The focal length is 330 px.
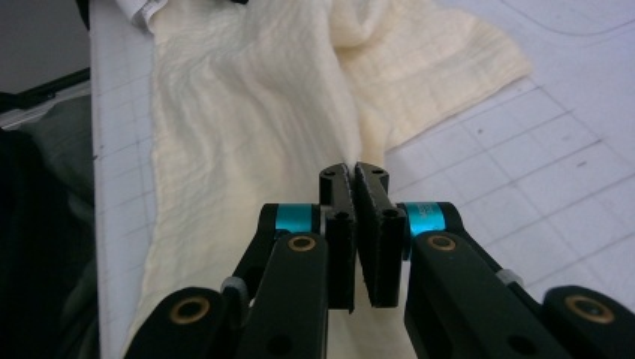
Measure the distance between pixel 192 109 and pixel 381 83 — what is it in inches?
4.46

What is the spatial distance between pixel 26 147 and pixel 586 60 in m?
0.433

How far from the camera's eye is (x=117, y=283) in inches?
5.91

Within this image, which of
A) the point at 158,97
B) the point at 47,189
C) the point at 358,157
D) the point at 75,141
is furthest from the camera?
the point at 75,141

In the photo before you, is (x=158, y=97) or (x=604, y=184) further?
(x=158, y=97)

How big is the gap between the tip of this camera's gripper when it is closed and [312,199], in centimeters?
3.9

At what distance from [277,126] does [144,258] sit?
3.64 inches

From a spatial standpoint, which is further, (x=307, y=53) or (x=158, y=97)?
(x=158, y=97)

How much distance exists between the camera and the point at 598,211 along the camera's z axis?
134 millimetres

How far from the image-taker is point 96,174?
0.612ft

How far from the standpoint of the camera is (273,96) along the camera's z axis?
180 mm

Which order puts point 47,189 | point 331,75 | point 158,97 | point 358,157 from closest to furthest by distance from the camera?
1. point 358,157
2. point 331,75
3. point 158,97
4. point 47,189

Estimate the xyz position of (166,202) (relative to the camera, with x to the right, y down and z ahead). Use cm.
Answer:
(-7.8, 1.2, 16.9)

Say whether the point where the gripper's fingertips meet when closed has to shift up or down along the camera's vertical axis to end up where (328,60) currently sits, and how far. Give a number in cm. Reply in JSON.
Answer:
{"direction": "up", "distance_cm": 6.6}

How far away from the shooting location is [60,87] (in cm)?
122.4

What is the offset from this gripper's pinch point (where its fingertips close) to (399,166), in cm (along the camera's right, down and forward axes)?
(3.1, -1.2, 4.6)

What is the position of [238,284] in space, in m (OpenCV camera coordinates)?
(-0.016, 0.021, 0.065)

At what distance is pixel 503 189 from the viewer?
144 mm

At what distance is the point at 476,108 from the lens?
0.169 meters

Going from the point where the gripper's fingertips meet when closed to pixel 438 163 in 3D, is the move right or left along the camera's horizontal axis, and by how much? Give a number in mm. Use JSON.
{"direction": "right", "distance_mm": 49}

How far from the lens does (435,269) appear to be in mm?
61

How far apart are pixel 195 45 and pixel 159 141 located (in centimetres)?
8.4

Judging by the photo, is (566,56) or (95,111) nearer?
(566,56)

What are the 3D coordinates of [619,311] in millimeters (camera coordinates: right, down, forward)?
(48, 21, 52)

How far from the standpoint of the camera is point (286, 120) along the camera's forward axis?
0.172 meters

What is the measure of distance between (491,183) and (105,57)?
0.275 meters
